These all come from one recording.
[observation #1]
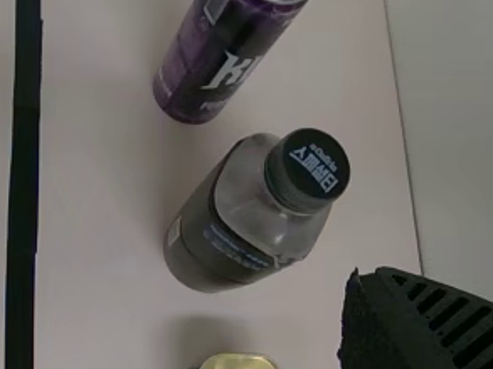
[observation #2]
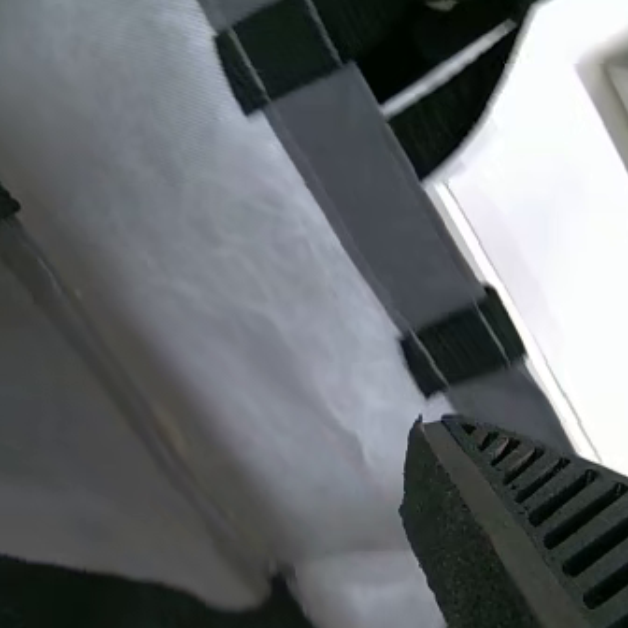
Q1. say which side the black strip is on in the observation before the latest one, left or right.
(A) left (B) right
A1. A

